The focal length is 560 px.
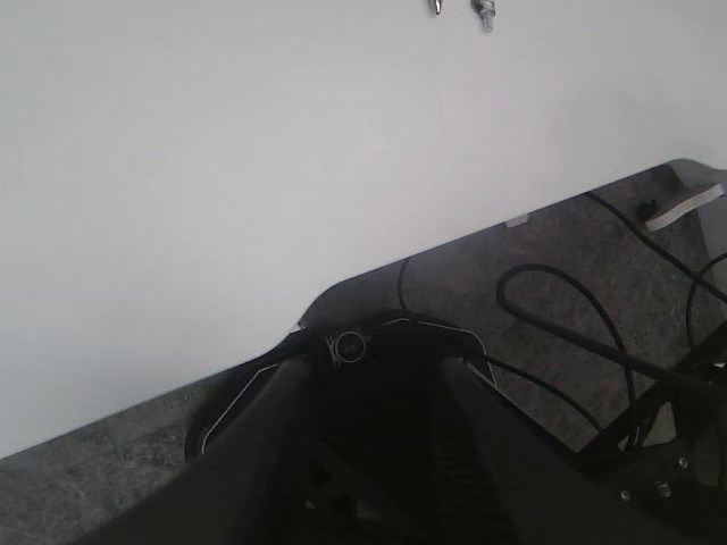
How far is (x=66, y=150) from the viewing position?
1.004 ft

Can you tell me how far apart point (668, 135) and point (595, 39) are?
98mm

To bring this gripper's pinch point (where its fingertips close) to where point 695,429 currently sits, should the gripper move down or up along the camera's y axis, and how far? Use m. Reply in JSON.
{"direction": "down", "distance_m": 0.107}

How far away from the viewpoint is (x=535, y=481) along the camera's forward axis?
0.074 metres

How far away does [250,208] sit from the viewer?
0.335 m

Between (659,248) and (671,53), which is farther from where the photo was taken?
(659,248)

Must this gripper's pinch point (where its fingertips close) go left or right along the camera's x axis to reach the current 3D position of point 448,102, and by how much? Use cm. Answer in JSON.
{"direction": "right", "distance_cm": 5.6}

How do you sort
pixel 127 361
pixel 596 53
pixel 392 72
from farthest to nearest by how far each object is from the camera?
pixel 596 53 > pixel 392 72 > pixel 127 361

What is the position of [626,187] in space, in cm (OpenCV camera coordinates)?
(64.6, -16.4, 138.9)

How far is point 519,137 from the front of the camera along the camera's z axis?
405 mm

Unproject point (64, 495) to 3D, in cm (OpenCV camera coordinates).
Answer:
(-47.2, 37.9, 88.5)

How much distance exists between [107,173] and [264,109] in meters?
0.098

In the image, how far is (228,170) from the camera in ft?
1.094

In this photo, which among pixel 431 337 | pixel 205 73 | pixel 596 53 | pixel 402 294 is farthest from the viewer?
pixel 402 294

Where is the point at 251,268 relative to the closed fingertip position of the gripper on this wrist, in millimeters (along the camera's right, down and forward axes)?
(-69, -23, 210)

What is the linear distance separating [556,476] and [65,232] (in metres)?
0.295

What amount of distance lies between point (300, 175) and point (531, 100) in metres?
0.186

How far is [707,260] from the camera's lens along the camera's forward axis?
1452mm

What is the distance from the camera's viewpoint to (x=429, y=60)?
0.388 metres

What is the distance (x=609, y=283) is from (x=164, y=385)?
4.038ft

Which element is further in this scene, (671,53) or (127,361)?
(671,53)

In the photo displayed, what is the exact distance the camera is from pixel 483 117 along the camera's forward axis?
1.302ft

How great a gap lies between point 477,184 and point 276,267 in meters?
0.152

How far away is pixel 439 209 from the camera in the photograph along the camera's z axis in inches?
14.81

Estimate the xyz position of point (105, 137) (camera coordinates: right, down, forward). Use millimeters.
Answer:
(-144, -65, 313)

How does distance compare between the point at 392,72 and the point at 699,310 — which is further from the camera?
the point at 699,310

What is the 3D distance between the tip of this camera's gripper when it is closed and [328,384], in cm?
75.6
